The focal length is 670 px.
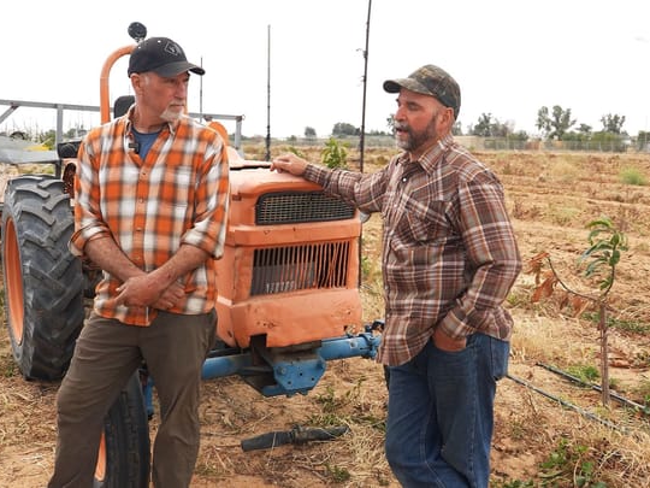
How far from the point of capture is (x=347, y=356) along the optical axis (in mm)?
3571

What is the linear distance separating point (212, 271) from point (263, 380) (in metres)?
1.06

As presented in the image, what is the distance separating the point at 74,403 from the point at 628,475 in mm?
2719

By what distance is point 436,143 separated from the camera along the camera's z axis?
2543 millimetres

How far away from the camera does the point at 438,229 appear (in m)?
2.48

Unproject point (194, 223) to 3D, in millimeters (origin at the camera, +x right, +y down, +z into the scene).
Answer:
(-484, -76, 2449)

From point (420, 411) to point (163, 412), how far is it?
1.02 m

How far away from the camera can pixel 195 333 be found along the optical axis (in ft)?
8.04

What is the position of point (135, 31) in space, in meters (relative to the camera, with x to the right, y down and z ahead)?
(-1.15, -1.28, 3.98)

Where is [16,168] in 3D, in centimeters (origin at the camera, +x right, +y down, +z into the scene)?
(-392, -96, 825)

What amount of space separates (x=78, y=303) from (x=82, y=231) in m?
1.51

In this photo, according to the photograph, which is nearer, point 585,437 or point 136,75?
point 136,75

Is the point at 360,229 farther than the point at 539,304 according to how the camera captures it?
No

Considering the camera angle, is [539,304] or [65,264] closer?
[65,264]

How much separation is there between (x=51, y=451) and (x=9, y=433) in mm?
370

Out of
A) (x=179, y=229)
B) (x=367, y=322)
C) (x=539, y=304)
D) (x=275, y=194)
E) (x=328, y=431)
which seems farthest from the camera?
(x=539, y=304)

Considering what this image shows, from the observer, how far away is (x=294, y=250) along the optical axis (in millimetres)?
3366

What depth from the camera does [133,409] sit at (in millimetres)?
2725

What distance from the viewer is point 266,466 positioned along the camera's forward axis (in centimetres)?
356

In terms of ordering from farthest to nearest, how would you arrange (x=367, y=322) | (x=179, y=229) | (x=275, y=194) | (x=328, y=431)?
(x=367, y=322)
(x=328, y=431)
(x=275, y=194)
(x=179, y=229)

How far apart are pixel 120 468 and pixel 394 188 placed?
63.5 inches

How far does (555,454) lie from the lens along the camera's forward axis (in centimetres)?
372

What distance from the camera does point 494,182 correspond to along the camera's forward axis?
2438 millimetres
